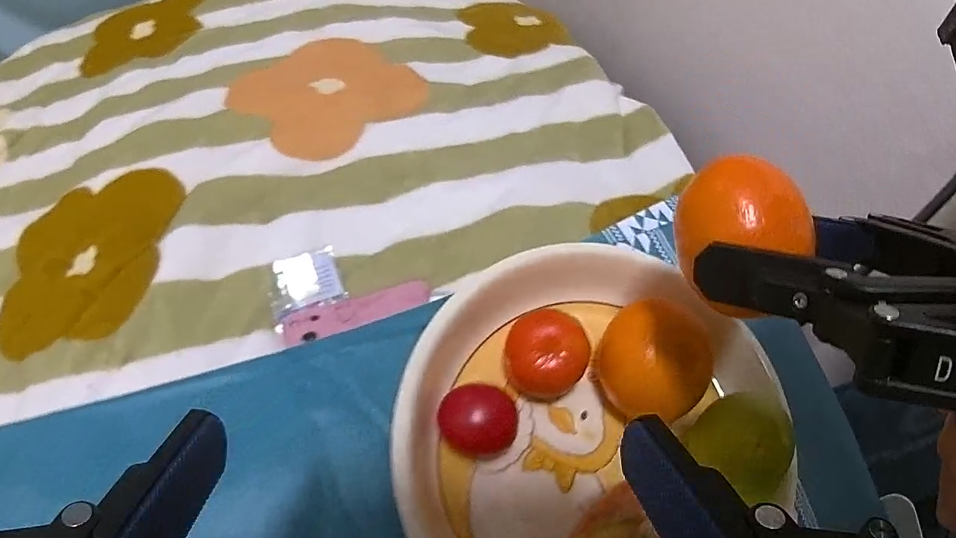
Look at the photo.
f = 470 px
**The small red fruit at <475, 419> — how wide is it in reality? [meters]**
about 0.032m

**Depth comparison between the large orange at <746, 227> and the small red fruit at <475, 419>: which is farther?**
the small red fruit

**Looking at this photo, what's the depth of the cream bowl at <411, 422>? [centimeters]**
about 16.9cm

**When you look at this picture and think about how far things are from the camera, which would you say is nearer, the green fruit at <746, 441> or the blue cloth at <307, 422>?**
the green fruit

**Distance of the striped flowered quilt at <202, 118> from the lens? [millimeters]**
about 562mm

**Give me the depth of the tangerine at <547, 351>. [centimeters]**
about 19.1cm

